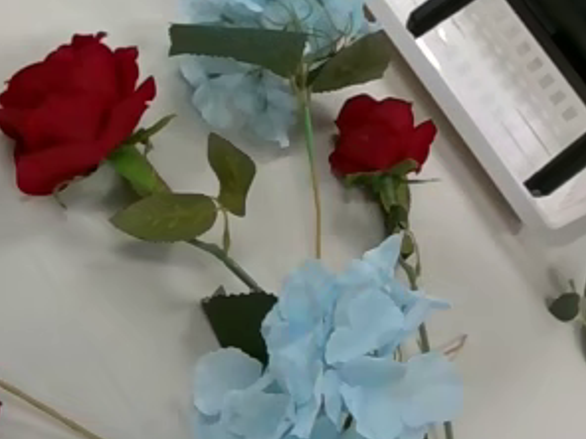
[request] Could you figure out which of the stem located at (x=303, y=95) and the blue flower located at (x=333, y=402) is farther away? Answer in a sentence.
[reply] The stem is the more distant one.
[request] Could you figure out which of the red flower located at (x=367, y=135) and the red rose located at (x=62, y=117) is farther away? Answer in a sentence.
[reply] The red flower is the more distant one.
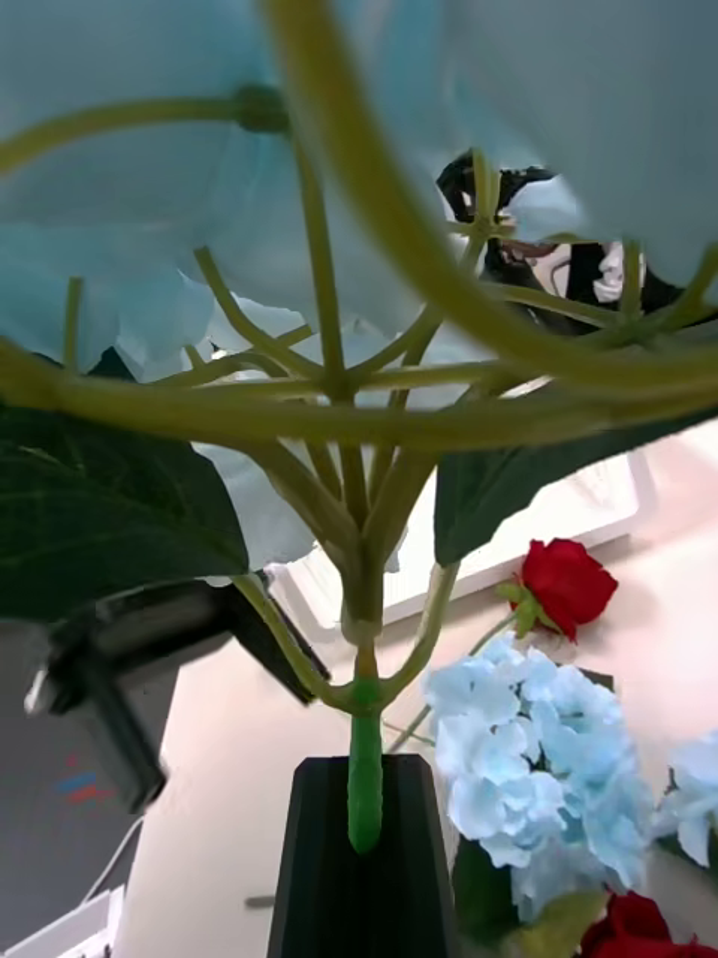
[request] Could you figure out which of the blue flower located at (x=694, y=803) and the red bloom located at (x=564, y=580) is farther away? Answer in a sentence.
[reply] The red bloom is the more distant one.
